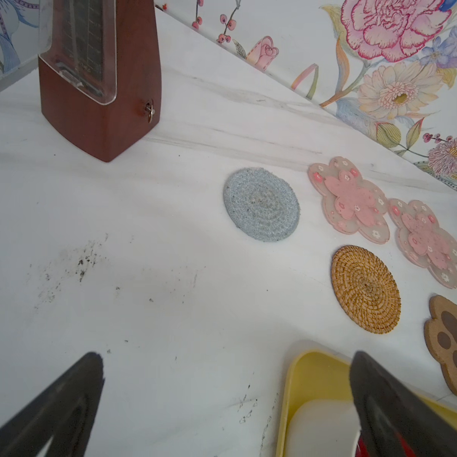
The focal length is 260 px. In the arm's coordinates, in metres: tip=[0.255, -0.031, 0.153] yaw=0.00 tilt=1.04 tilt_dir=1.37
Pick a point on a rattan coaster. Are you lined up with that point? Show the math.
Rattan coaster: pixel (363, 283)
Going straight down, the gripper lands at: (165, 381)
Error right in the image ≈ 0.242 m
Error up in the image ≈ 0.102 m
Image right, in the arm's axes = (cos(yaw), sin(yaw)) = (cos(0.00), sin(0.00)) = (1.000, 0.000)
Image up, in the arm's axes = (-sin(yaw), cos(yaw)) = (0.000, 1.000)
Move = error right * image right + error up * image up = 0.242 * (1.000, 0.000) + 0.102 * (0.000, 1.000) = (0.242, 0.102) m
New position = tip + move = (0.255, -0.031) + (0.242, 0.102) = (0.497, 0.071) m
Distance to move = sqrt(0.242^2 + 0.102^2) = 0.263 m
Lined up (within 0.02 m)? 0.263 >= 0.02, so no
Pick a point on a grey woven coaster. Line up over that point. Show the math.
Grey woven coaster: pixel (262, 205)
Going straight down, the gripper lands at: (165, 381)
Error right in the image ≈ 0.102 m
Error up in the image ≈ 0.184 m
Image right, in the arm's axes = (cos(yaw), sin(yaw)) = (cos(0.00), sin(0.00)) = (1.000, 0.000)
Image up, in the arm's axes = (-sin(yaw), cos(yaw)) = (0.000, 1.000)
Move = error right * image right + error up * image up = 0.102 * (1.000, 0.000) + 0.184 * (0.000, 1.000) = (0.102, 0.184) m
New position = tip + move = (0.255, -0.031) + (0.102, 0.184) = (0.357, 0.153) m
Distance to move = sqrt(0.102^2 + 0.184^2) = 0.210 m
Lined up already (within 0.02 m)? 0.210 >= 0.02, so no
